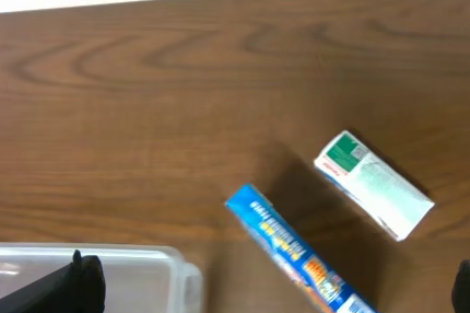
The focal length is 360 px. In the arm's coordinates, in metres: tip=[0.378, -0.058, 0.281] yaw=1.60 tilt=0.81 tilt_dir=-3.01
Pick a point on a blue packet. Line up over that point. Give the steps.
Blue packet: at (307, 268)
Going straight down, the gripper lands at: (304, 293)
Offset right in the image: about 0.004 m
Offset up in the image: about 0.018 m
Image right, in the arm's axes = (cos(yaw), sin(yaw)) = (cos(1.60), sin(1.60)) = (-0.029, 1.000)
Image up, in the arm's axes = (-sin(yaw), cos(yaw)) = (-1.000, -0.029)
Move = offset right * image right + offset up * image up = 0.004 * (-0.029, 1.000) + 0.018 * (-1.000, -0.029) = (-0.018, 0.003) m
Target = tip + move = (0.378, -0.058) + (-0.018, 0.003) = (0.360, -0.055) m
Length of the move = sqrt((-0.018)^2 + 0.003^2) = 0.018 m
Lined up to begin with (within 0.02 m)? 0.018 < 0.02, so yes
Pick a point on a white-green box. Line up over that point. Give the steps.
White-green box: at (375, 184)
Going straight down, the gripper lands at: (304, 293)
Offset right in the image: about 0.072 m
Offset up in the image: about 0.105 m
Image right, in the arm's axes = (cos(yaw), sin(yaw)) = (cos(1.60), sin(1.60)) = (-0.029, 1.000)
Image up, in the arm's axes = (-sin(yaw), cos(yaw)) = (-1.000, -0.029)
Move = offset right * image right + offset up * image up = 0.072 * (-0.029, 1.000) + 0.105 * (-1.000, -0.029) = (-0.107, 0.069) m
Target = tip + move = (0.378, -0.058) + (-0.107, 0.069) = (0.271, 0.011) m
Length of the move = sqrt((-0.107)^2 + 0.069^2) = 0.127 m
Lined up to begin with (within 0.02 m)? 0.127 >= 0.02, so no
